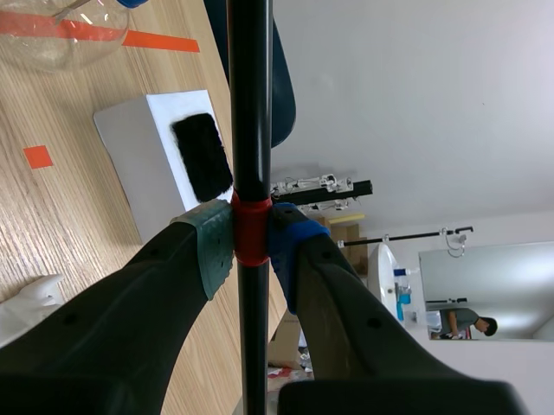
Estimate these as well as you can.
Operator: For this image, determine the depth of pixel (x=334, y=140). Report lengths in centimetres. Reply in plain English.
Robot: The depth of pixel (x=334, y=140) is 205.3 cm.
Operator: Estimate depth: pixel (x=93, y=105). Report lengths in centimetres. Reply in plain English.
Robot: Pixel (x=93, y=105) is at a depth of 36.0 cm.
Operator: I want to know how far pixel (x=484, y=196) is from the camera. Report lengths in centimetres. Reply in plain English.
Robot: Measured from the camera, pixel (x=484, y=196) is 239.1 cm away.
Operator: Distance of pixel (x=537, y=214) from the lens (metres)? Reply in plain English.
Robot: Pixel (x=537, y=214) has a depth from the camera of 2.527 m.
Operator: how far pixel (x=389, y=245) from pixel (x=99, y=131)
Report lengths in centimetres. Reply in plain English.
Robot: The segment joining pixel (x=389, y=245) and pixel (x=99, y=131) has a length of 269.8 cm.
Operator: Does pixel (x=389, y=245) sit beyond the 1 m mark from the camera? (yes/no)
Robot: Yes.
